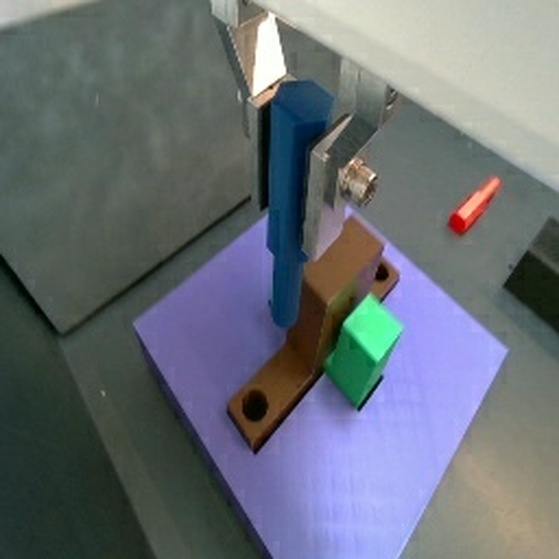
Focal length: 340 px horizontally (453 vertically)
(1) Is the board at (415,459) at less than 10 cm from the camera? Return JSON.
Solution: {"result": false}
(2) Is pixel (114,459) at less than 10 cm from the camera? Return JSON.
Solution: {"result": false}
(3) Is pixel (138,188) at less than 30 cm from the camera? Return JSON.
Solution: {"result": false}
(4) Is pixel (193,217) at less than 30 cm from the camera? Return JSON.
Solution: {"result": false}
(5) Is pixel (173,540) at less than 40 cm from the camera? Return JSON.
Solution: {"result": true}
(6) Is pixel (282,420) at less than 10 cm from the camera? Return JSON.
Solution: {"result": false}
